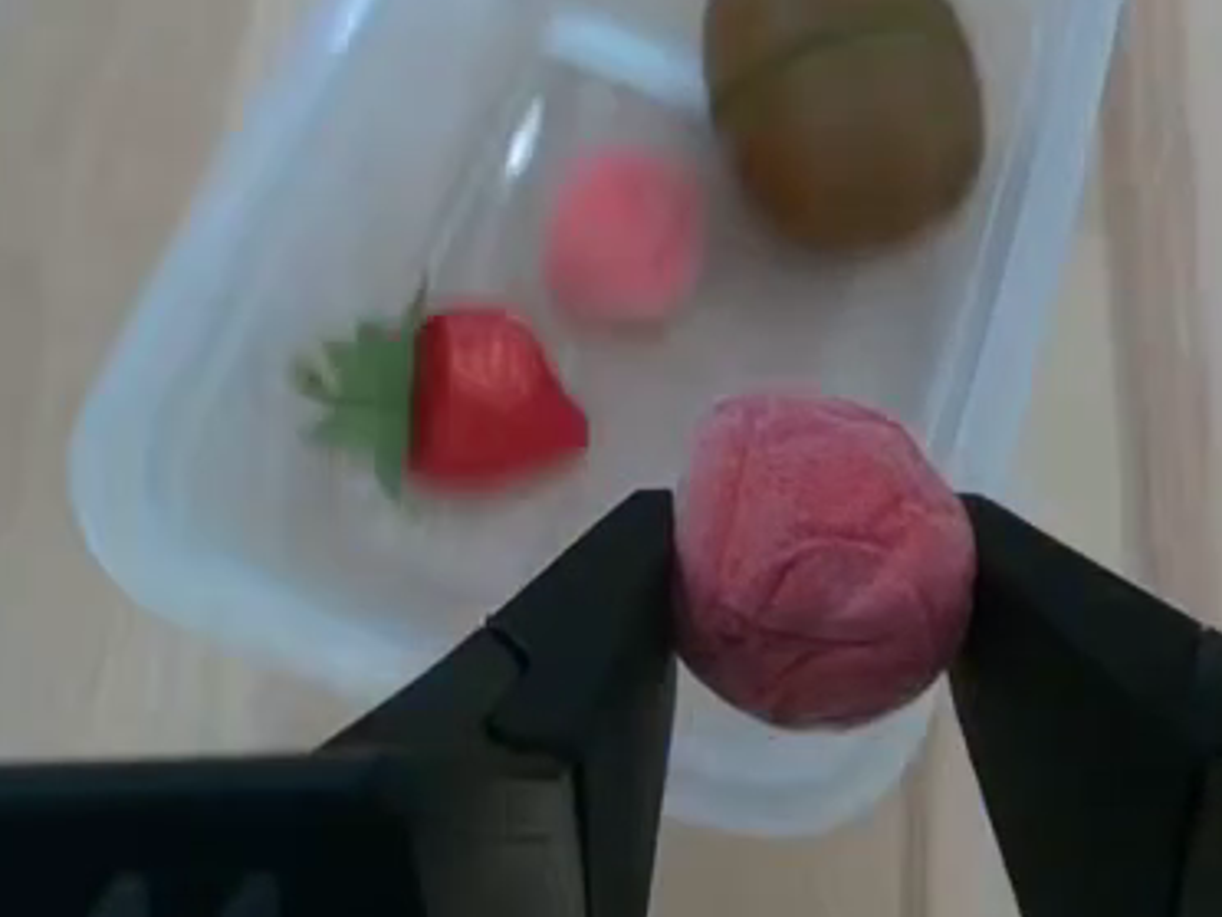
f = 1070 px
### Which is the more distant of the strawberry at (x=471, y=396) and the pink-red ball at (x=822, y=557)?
the strawberry

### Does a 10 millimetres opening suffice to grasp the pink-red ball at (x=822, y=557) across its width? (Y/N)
N

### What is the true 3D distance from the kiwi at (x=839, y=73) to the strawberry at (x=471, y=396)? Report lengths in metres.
0.084 metres

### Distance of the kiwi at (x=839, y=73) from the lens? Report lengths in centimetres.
18.6 centimetres

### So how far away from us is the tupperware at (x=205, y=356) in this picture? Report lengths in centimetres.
19.6 centimetres

